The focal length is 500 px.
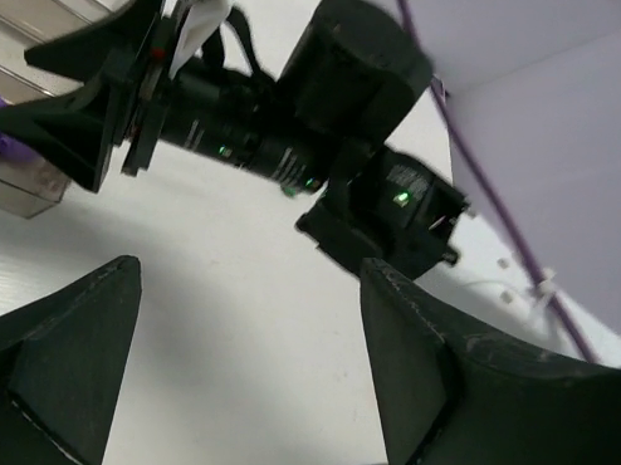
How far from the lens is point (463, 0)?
829 millimetres

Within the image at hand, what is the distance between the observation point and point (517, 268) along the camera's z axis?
31.8cm

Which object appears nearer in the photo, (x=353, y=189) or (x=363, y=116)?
(x=363, y=116)

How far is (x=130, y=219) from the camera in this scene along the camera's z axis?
44.8cm

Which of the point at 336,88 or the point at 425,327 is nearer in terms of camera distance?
the point at 425,327

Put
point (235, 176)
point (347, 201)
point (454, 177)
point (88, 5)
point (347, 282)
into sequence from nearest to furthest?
point (347, 201), point (88, 5), point (235, 176), point (347, 282), point (454, 177)

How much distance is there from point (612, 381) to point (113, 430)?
0.433 m

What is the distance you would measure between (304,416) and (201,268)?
21.1cm

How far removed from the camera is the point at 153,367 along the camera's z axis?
440 mm

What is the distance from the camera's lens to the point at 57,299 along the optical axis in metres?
0.101

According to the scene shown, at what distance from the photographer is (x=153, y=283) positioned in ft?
1.493

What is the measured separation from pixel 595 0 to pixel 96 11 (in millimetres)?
785

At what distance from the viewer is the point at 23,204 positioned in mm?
362

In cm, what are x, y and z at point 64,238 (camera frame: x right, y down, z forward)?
(-20.8, 0.5, 40.0)

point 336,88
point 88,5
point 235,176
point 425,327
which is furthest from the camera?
point 235,176

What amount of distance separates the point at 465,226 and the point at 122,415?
0.316m

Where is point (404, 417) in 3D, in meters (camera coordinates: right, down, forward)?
(0.019, 0.037, 0.103)

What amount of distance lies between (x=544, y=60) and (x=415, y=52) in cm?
84.4

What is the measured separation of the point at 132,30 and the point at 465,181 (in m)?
0.834

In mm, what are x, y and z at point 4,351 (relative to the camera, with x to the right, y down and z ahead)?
(-48, 19, 74)

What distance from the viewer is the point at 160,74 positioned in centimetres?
25.0

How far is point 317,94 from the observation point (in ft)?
0.837

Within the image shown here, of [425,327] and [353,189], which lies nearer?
[425,327]
